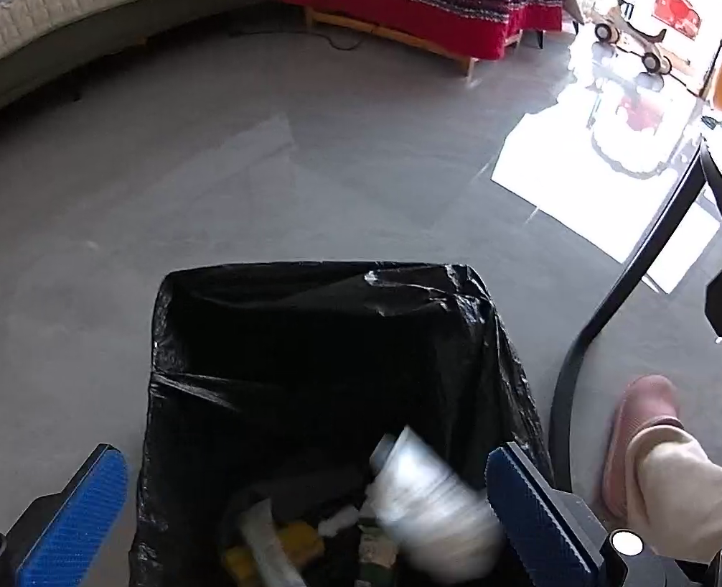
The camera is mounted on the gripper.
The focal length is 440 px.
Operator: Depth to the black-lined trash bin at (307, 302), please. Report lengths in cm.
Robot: About 40.3 cm.
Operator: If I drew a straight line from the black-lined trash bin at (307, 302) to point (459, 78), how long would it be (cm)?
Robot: About 123.1 cm.
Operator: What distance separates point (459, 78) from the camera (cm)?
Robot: About 132.5 cm.
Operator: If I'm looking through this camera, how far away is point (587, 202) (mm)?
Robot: About 970 mm.
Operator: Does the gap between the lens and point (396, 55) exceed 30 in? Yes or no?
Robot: Yes.
